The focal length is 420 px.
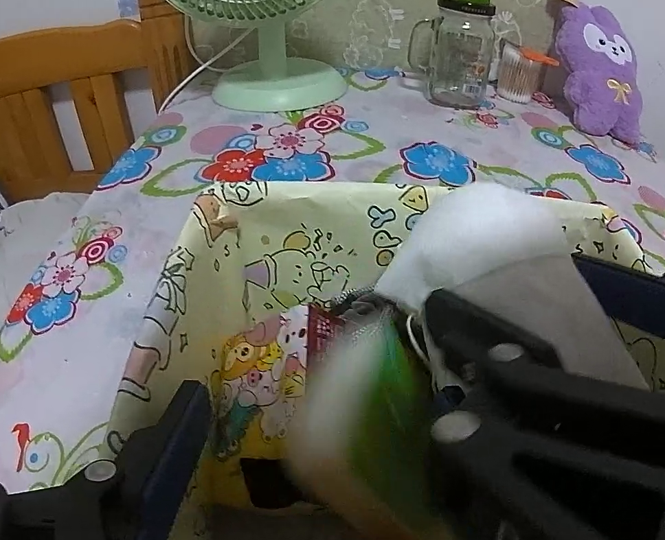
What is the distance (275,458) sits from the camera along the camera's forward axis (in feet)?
0.419

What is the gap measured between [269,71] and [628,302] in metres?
0.485

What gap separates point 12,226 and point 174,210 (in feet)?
1.221

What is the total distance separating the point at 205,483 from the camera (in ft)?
0.427

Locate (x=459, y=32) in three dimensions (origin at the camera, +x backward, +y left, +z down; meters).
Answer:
(-0.427, -0.152, -0.281)

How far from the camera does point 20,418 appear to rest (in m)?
0.182

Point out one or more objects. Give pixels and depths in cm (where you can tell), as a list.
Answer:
- wooden bed headboard (25, 108): 58.9 cm
- yellow cartoon-print box (285, 239): 18.4 cm
- green tissue pack (374, 438)

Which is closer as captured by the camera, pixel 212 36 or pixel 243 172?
pixel 243 172

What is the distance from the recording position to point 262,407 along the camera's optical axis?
0.454 ft

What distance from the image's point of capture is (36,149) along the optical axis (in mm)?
651

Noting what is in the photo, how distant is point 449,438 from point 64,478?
0.199 m

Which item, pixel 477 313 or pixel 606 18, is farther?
pixel 606 18

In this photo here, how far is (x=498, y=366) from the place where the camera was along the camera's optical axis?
0.079 metres

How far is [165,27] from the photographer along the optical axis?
1.661ft

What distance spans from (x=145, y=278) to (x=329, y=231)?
15.4 cm

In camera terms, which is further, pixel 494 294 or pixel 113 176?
pixel 113 176

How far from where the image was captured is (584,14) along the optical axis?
455mm

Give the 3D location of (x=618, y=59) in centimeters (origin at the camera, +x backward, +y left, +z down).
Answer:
(-43.9, -40.4, -29.8)
